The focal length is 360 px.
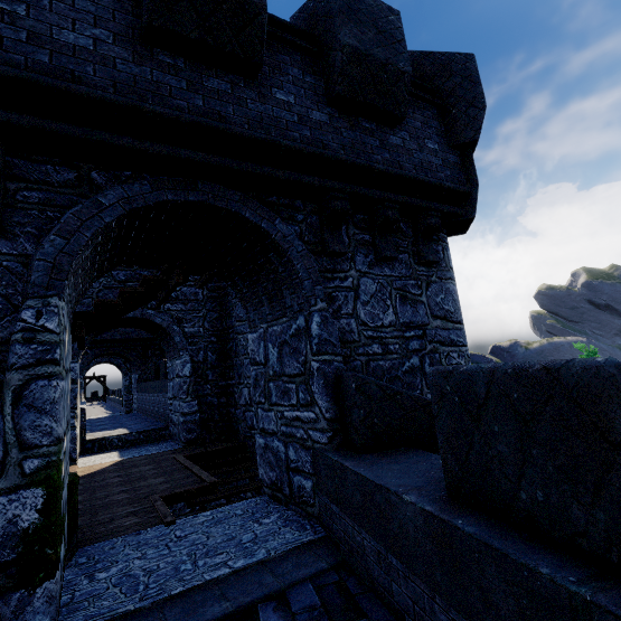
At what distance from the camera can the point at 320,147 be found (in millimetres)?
4940

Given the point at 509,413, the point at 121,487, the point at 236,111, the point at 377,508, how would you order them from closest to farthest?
the point at 509,413, the point at 377,508, the point at 236,111, the point at 121,487

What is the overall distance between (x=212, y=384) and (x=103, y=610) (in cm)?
875

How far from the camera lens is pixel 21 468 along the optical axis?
2.86m

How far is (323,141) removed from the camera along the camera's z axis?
16.4 feet

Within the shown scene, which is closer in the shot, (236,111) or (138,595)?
(138,595)

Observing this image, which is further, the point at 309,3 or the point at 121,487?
the point at 121,487

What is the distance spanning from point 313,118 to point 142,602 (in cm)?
591

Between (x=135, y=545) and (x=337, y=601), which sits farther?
(x=135, y=545)

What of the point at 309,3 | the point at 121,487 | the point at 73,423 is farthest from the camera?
the point at 73,423

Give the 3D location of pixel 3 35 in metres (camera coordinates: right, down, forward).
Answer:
(-2.83, -2.54, 3.11)

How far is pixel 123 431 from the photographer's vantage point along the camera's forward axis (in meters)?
12.7

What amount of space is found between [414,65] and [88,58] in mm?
5959

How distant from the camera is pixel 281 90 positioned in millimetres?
4764

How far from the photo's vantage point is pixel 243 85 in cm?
444

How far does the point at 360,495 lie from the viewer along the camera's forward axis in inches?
136

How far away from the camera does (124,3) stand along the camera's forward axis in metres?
3.80

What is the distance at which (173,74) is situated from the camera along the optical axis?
156 inches

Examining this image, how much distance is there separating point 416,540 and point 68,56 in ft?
17.3

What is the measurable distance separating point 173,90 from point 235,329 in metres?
8.35

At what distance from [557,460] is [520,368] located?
1.52 ft

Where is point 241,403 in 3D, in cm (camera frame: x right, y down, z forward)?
(-220, 290, 1123)

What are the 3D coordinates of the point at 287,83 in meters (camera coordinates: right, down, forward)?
(-0.33, -3.13, 4.84)
